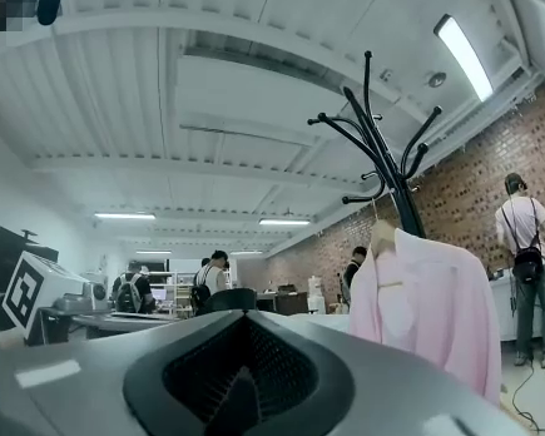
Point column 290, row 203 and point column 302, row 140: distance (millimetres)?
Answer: 2279 millimetres
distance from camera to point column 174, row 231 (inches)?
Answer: 166.2 inches
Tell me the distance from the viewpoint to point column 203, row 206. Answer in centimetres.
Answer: 385.6 centimetres
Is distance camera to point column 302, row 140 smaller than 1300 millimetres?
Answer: nope
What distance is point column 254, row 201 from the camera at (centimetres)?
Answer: 394.5 centimetres
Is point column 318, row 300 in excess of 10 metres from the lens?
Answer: nope
